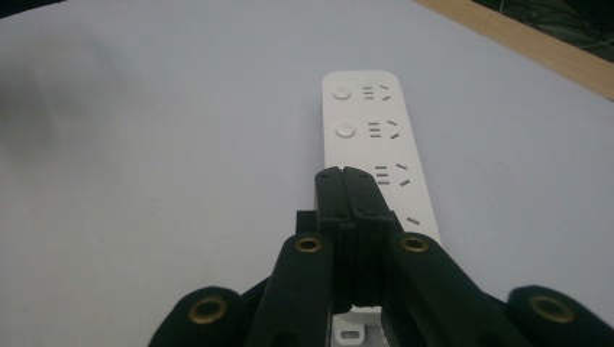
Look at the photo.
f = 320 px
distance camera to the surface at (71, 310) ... 8 inches
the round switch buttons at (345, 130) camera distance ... 9 inches
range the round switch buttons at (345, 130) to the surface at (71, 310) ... 8 inches
